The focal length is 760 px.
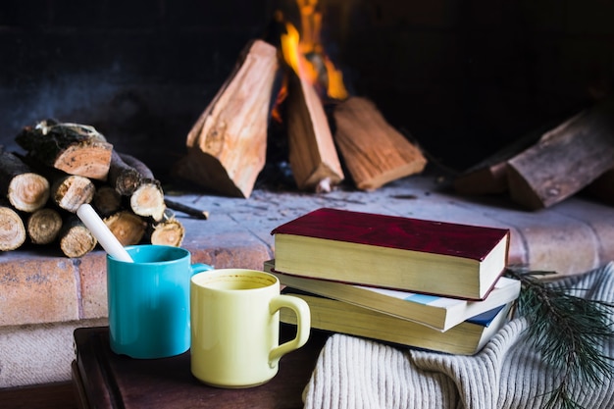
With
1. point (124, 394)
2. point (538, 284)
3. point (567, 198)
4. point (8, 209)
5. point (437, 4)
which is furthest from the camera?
point (437, 4)

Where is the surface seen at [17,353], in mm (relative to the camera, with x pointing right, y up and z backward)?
(-508, -261, -1329)

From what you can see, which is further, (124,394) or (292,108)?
(292,108)

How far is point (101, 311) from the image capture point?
1352 mm

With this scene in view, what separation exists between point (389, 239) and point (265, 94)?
121 centimetres

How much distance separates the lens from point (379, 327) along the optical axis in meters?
0.84

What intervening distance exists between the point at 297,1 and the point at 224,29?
9.8 inches

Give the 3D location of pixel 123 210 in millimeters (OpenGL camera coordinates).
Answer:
(-332, -11, -1368)

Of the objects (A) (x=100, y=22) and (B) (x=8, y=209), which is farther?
(A) (x=100, y=22)

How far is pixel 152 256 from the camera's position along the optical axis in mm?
862

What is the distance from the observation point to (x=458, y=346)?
829 millimetres

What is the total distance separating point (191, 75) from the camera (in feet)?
7.25

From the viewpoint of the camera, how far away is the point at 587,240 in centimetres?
169

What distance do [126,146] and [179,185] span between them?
264mm

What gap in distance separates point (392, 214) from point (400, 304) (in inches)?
37.7

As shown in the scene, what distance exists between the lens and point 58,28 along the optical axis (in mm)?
2039

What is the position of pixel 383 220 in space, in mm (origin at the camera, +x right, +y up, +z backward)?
(97, -20, -950)

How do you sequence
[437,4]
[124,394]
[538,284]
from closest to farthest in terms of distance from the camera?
[124,394], [538,284], [437,4]

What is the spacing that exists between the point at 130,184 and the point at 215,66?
973mm

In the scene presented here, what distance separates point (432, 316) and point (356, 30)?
1.78m

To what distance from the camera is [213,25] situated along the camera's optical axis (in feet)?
7.21

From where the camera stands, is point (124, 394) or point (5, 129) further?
point (5, 129)

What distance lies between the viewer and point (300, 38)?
230 centimetres
